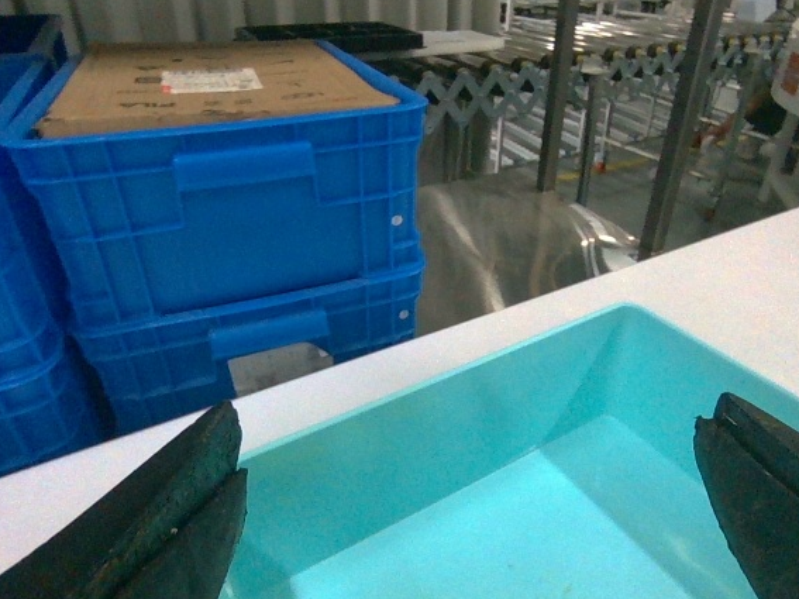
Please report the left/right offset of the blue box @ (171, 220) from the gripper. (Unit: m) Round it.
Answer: Approximately 0.21 meters left.
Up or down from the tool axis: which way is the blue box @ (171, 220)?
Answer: It's down in the gripper's frame.
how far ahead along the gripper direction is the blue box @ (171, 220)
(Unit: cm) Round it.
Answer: 34 centimeters forward.
